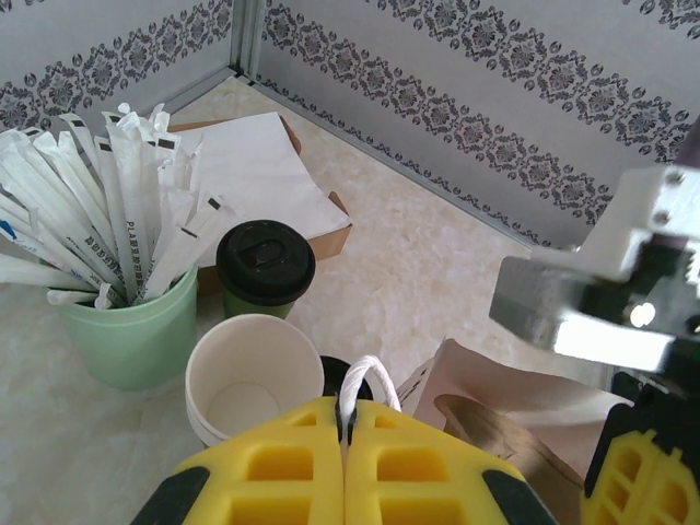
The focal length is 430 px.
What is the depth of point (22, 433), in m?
0.356
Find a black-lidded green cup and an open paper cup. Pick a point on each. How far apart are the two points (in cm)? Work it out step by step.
Black-lidded green cup: at (265, 264), depth ~ 37.3 cm
Open paper cup: at (254, 377), depth ~ 36.9 cm
Offset in the image plane ~ 9.8 cm
Depth offset = 37.3 - 36.9 = 0.4 cm
Total distance = sqrt(offset in the image plane**2 + depth offset**2) = sqrt(9.8**2 + 0.4**2) = 9.8 cm
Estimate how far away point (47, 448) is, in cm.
35.5
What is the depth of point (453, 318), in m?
0.551
